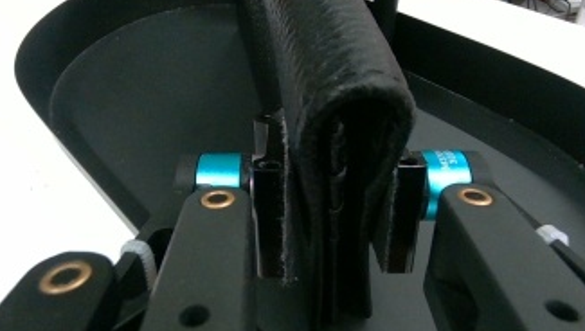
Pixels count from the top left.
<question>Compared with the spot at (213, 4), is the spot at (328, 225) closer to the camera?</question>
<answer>Yep.</answer>
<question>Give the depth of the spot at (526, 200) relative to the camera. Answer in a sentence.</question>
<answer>The spot at (526, 200) sits 15.1 cm from the camera.</answer>
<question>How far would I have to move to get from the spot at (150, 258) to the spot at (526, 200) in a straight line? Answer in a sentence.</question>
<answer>The spot at (526, 200) lies at a distance from the spot at (150, 258) of about 14.2 cm.</answer>
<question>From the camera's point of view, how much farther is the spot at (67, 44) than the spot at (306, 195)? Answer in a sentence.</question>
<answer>Behind the spot at (306, 195), at a greater camera distance, sits the spot at (67, 44), by 13.3 cm.</answer>
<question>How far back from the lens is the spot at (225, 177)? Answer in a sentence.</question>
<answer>The z-distance from the camera to the spot at (225, 177) is 8.8 cm.</answer>
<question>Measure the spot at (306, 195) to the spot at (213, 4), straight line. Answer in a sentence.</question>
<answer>The spot at (213, 4) lies at a distance from the spot at (306, 195) of about 21.5 cm.</answer>
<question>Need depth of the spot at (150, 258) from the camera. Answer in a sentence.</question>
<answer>The spot at (150, 258) appears at a camera distance of 7.1 cm.</answer>
